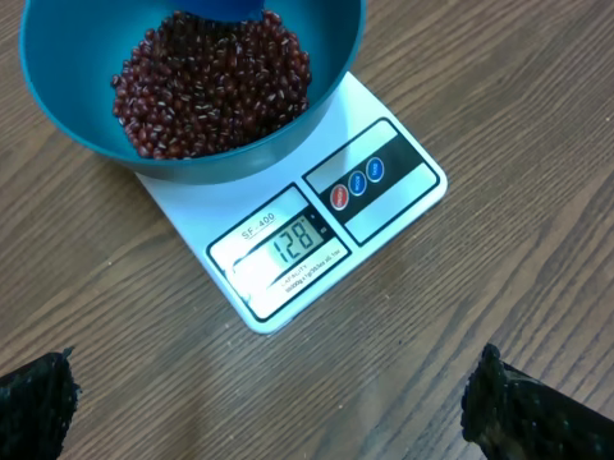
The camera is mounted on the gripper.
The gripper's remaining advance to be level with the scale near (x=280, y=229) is 0.153 m.
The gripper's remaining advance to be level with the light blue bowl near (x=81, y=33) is 0.188 m.
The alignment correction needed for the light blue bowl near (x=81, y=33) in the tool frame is 0.111 m left and 0.070 m up.
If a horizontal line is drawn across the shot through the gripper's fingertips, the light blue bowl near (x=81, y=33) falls above it.
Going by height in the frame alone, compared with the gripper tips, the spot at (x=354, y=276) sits higher.
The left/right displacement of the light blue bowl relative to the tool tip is 0.111 m left.
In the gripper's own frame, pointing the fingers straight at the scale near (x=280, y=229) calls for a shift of 0.002 m right and 0.036 m down.
